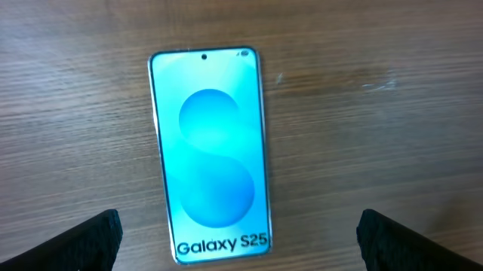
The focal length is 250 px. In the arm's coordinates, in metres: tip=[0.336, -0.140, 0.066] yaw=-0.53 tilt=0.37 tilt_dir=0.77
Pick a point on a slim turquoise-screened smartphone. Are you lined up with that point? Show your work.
Slim turquoise-screened smartphone: at (209, 153)
Going straight down, the gripper lands at: (228, 174)
Error right in the picture ~ -0.013 m
Error up in the picture ~ 0.014 m
Picture right, in the arm's axes = (cos(yaw), sin(yaw)) = (cos(-0.53), sin(-0.53)) = (0.863, -0.506)
Picture up, in the arm's axes = (-sin(yaw), cos(yaw)) = (0.506, 0.863)
Move = error right * picture right + error up * picture up = -0.013 * (0.863, -0.506) + 0.014 * (0.506, 0.863) = (-0.004, 0.019) m
Goal = tip + move = (0.336, -0.140) + (-0.004, 0.019) = (0.332, -0.121) m
Distance to move = sqrt((-0.004)**2 + 0.019**2) = 0.019 m
Lined up (within 0.02 m)? 0.019 < 0.02, so yes
